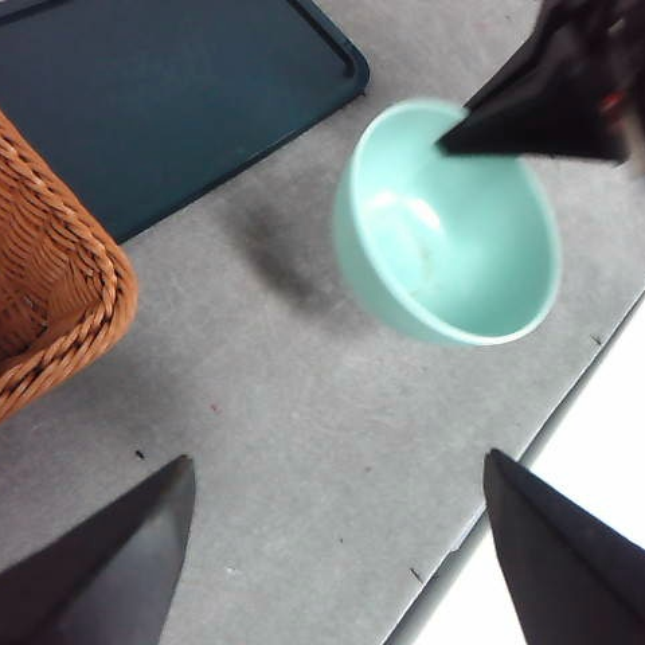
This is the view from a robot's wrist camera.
[request] To close up the space between the gripper and the bowl at pixel column 449, row 249, which way should the gripper move sideways?
[reply] right
[request] Determine whether the wicker basket at pixel column 38, row 281 must move left or right to become horizontally centred in the image.
[reply] right
